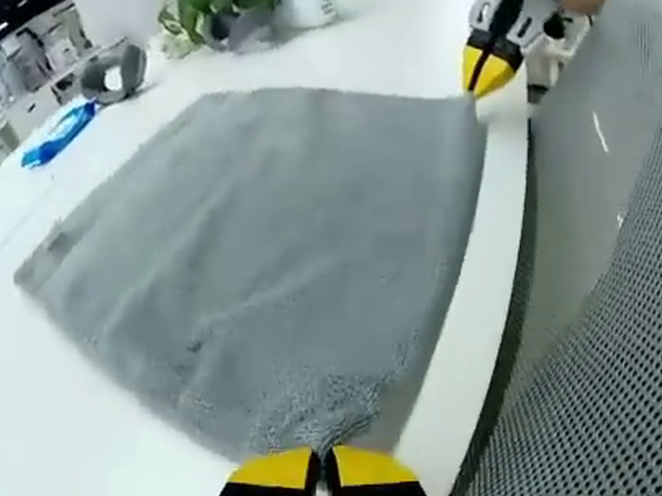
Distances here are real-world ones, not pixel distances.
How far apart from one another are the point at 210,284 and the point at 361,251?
95 mm

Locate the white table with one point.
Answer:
(36, 449)

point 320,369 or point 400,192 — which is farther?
point 400,192

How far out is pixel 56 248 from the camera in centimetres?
27.5

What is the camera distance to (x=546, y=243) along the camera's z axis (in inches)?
7.64

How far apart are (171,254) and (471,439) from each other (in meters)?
0.221

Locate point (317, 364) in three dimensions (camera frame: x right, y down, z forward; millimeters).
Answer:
(-7, 57, 164)

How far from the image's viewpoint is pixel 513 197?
22.8 centimetres

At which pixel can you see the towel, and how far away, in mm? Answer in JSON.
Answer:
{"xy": [266, 252], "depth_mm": 217}

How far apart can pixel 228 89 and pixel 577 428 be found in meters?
0.514

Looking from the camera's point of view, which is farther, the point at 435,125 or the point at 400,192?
the point at 435,125

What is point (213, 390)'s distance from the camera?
0.527 ft

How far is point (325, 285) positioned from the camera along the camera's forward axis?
194 mm

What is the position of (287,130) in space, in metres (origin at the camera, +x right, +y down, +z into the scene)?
(-0.042, -0.115, 0.320)

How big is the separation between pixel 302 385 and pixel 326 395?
0.53 inches

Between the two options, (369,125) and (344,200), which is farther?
(369,125)

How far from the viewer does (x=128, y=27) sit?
227.2cm

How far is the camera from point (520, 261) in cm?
19.6

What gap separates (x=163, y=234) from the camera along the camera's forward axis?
24.7 centimetres
